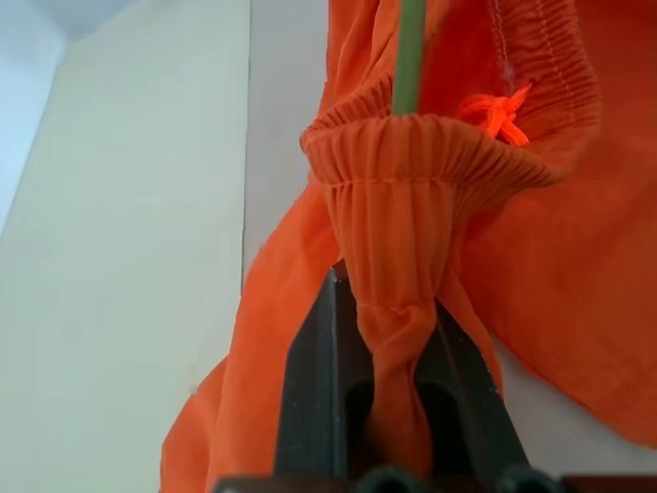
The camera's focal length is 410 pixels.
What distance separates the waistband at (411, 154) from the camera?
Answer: Approx. 5.9 centimeters.
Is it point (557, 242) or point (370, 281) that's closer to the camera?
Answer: Point (370, 281).
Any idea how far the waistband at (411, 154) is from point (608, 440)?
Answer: Approx. 18.4 centimeters.
